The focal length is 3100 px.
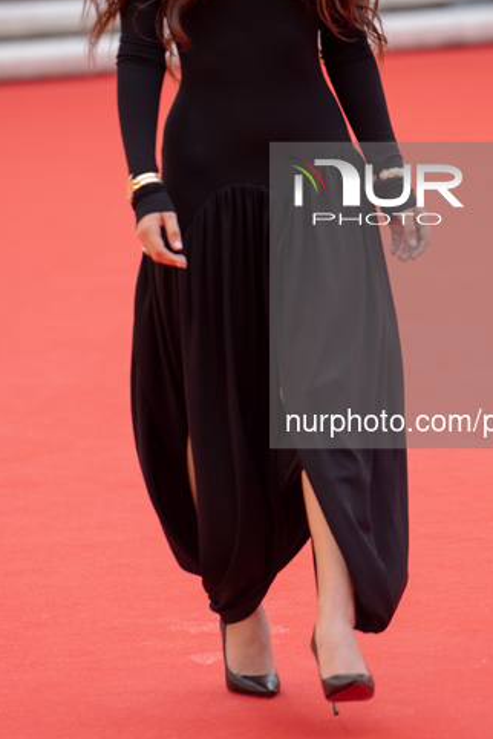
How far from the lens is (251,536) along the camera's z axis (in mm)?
5427

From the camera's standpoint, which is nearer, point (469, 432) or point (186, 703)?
point (186, 703)

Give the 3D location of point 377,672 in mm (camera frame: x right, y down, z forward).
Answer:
(247, 572, 5861)

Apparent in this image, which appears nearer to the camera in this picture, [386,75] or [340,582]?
[340,582]

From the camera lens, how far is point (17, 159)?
608 inches

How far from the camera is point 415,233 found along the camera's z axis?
216 inches

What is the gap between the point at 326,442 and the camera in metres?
5.23

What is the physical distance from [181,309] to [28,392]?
3.77 meters

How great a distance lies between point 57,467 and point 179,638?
1900 mm

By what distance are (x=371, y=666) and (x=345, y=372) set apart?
0.87m

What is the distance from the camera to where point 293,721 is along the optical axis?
18.1ft

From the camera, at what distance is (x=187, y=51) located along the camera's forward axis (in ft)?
17.5

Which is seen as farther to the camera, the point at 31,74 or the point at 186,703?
the point at 31,74

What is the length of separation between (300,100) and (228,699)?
3.74 ft

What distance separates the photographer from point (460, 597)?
252 inches

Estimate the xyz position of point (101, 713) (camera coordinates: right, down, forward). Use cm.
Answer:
(-26, 62, 559)

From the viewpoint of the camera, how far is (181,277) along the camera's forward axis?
542 centimetres

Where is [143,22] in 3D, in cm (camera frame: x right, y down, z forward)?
(-18, -59, 529)

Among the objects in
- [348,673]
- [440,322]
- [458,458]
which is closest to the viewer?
[348,673]

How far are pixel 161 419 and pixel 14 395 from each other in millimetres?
3491

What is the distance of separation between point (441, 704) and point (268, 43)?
1231 mm

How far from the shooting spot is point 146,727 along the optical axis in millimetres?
5484

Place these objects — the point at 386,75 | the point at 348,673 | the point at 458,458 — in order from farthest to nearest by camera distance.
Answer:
the point at 386,75 > the point at 458,458 > the point at 348,673
